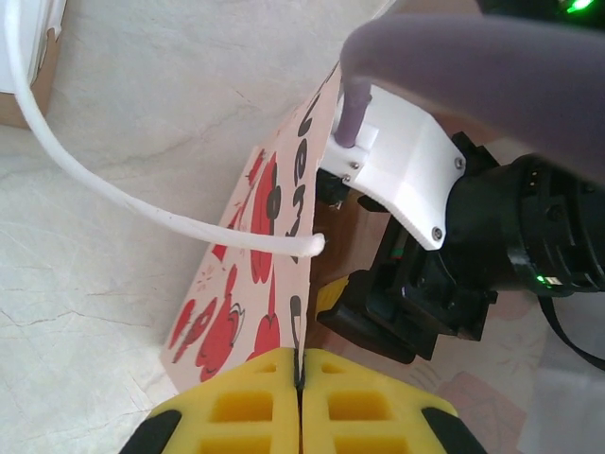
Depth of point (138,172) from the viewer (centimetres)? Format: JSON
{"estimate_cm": 33.0}
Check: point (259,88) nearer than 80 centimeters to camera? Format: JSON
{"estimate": true}
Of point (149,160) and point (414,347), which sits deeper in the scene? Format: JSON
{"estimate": "point (149,160)"}
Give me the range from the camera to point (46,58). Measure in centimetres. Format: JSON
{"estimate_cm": 27.5}
